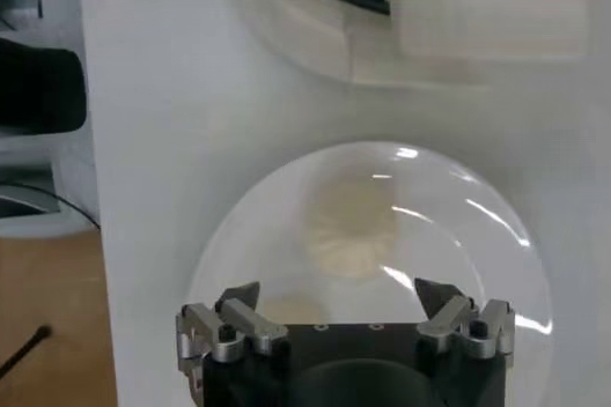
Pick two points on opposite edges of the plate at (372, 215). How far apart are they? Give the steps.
Real span ≈ 27.9 cm
Edge pixels: (239, 203), (549, 302)
Apparent span = √((549 - 239)² + (302 - 203)²) = 325 px
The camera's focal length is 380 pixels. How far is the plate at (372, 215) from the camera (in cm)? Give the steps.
Distance from the camera = focal length × real span / apparent span = 380 × 27.9 / 325 = 32.6 cm
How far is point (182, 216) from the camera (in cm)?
32.5
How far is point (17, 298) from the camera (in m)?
1.000
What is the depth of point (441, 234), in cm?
33.6
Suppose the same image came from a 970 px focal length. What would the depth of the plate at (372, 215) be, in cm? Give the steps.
Distance from the camera = focal length × real span / apparent span = 970 × 27.9 / 325 = 83.3 cm
